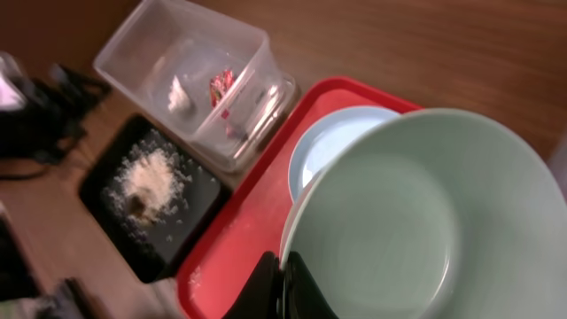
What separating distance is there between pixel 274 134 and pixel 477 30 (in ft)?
1.061

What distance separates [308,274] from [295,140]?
0.363m

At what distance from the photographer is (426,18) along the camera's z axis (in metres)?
0.434

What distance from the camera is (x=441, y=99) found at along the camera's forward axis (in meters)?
0.382

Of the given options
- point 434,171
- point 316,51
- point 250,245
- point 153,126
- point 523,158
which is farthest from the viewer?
point 153,126

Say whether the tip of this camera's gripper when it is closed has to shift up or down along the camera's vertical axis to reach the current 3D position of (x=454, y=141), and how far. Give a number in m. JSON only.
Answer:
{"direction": "up", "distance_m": 0.043}

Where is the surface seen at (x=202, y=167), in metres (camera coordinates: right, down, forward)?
(-0.129, 0.015, 0.473)

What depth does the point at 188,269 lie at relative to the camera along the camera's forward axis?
0.410 meters

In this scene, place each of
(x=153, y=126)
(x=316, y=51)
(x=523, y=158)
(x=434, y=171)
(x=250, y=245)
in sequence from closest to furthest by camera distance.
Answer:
(x=523, y=158)
(x=434, y=171)
(x=250, y=245)
(x=316, y=51)
(x=153, y=126)

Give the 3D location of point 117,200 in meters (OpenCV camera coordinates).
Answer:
(-0.291, 0.075, 0.509)

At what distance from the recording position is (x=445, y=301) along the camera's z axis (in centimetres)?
15.3

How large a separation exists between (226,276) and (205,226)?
7.4cm

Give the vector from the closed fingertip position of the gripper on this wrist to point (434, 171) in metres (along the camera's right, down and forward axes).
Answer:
(0.081, -0.028, 0.055)

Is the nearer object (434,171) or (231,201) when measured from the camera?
(434,171)

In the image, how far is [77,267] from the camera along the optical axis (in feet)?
1.625

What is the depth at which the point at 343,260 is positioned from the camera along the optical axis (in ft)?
0.507

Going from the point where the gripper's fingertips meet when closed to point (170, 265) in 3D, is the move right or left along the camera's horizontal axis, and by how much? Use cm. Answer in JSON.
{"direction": "left", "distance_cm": 15.1}

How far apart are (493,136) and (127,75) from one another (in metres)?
0.610

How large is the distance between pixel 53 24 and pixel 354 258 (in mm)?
827

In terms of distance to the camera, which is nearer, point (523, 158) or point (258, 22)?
point (523, 158)

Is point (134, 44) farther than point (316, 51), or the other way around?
point (134, 44)

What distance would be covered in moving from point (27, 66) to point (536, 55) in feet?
3.097

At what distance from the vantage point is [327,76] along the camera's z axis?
457 mm

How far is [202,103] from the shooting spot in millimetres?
526

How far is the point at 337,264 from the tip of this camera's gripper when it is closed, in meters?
0.071

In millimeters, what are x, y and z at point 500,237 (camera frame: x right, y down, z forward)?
(109, 39, 141)

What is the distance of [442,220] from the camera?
0.157 m
